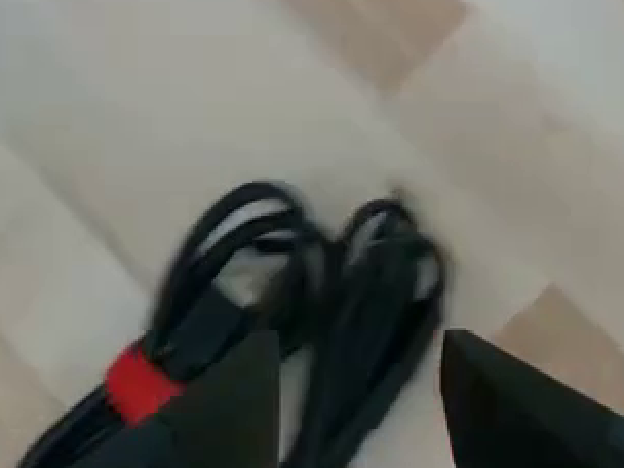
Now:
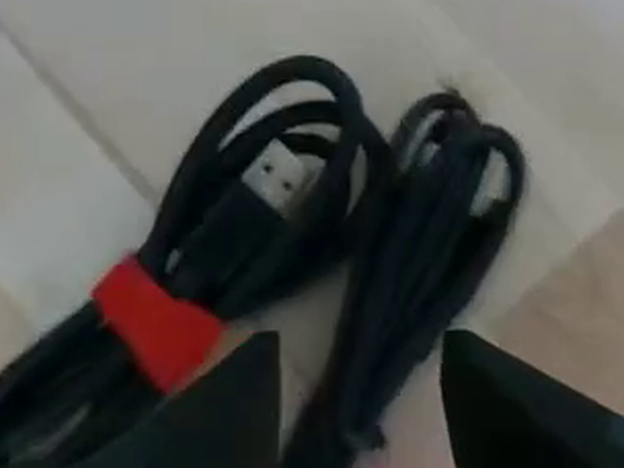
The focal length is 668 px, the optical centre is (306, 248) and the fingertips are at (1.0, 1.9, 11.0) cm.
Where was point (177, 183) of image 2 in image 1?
[168, 285]
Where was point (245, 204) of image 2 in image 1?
[220, 301]
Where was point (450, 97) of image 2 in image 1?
[390, 201]
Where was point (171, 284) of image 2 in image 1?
[165, 366]
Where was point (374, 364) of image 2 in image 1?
[331, 429]
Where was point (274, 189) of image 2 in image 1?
[244, 286]
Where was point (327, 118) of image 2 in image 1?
[286, 225]
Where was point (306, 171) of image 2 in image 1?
[271, 269]
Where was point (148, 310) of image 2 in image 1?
[148, 389]
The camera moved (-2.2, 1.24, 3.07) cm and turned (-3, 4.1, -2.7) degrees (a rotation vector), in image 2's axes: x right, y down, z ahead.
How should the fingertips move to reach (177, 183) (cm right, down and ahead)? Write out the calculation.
In image 1: (168, 285)
Lens distortion: small
With the camera's turn undone = (168, 285) rotated by (3, -4.1, 2.7) degrees = (117, 243)
Parallax in x = 117 - 177 = -60 px
Pixels from centre = 117 - 306 = -189 px
Depth = (focal length * move right - pixels from centre * move ahead) / parallax = (668 * (-2.2) - (-189) * 3.07) / (-60) = (-1469.6 - (-580.23)) / (-60) = -889.37 / (-60) = 14.8 cm
Right of the camera = (x - centre x) * depth / focal length = (177 - 306) * 14.8 / 668 = -2.9 cm
Down from the camera = (y - centre y) * depth / focal length = (183 - 248) * 14.8 / 668 = -1.4 cm
From the fingertips = (right, down, depth) - fingertips = (-2.9, -1.4, 14.8) - (1.0, 1.9, 11.0) = (-3.9, -3.3, 3.8) cm
Between the fingers? no
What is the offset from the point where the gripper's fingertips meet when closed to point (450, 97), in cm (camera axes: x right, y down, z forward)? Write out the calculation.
In image 1: (390, 201)
Lens distortion: small
With the camera's turn undone = (390, 201) rotated by (3, -4.1, 2.7) degrees = (345, 169)
Parallax in x = 345 - 450 = -105 px
Pixels from centre = 345 - 306 = 39 px
Depth = (focal length * move right - pixels from centre * move ahead) / parallax = (668 * (-2.2) - 39 * 3.07) / (-105) = (-1469.6 - 119.73) / (-105) = -1589.33 / (-105) = 15.1 cm
Right of the camera = (x - centre x) * depth / focal length = (450 - 306) * 15.1 / 668 = 3.3 cm
Down from the camera = (y - centre y) * depth / focal length = (97 - 248) * 15.1 / 668 = -3.4 cm
From the fingertips = (right, down, depth) - fingertips = (3.3, -3.4, 15.1) - (1.0, 1.9, 11.0) = (2.3, -5.3, 4.1) cm
Between the fingers? no
